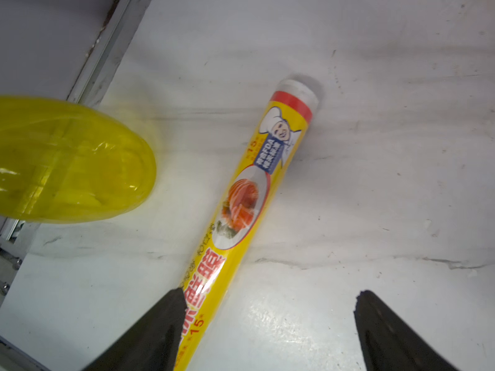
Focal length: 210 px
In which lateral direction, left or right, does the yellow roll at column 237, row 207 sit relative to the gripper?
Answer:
Left.
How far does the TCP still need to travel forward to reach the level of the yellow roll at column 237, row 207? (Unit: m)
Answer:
0.079 m.
